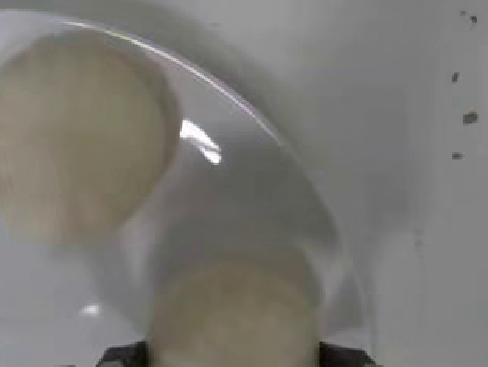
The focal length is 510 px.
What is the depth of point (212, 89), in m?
0.22
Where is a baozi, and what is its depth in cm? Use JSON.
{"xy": [235, 327], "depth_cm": 22.5}
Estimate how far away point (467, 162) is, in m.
0.26
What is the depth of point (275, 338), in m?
0.23
